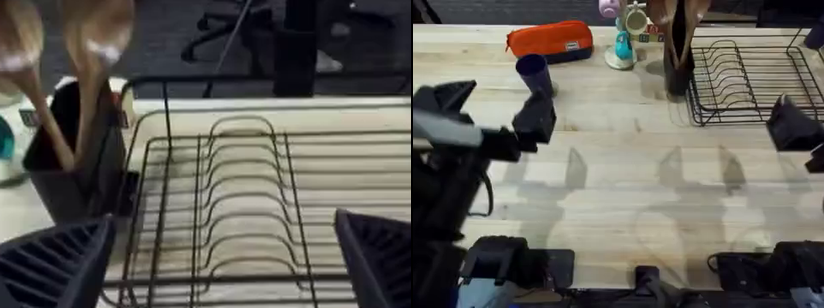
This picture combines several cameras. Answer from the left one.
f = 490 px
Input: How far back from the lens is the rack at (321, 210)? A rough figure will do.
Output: 54 cm.
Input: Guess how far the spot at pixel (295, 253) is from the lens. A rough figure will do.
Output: 49 cm.
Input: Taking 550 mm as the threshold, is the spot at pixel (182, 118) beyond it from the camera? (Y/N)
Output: Y.
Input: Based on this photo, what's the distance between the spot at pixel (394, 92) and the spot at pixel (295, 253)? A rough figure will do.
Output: 225 cm.
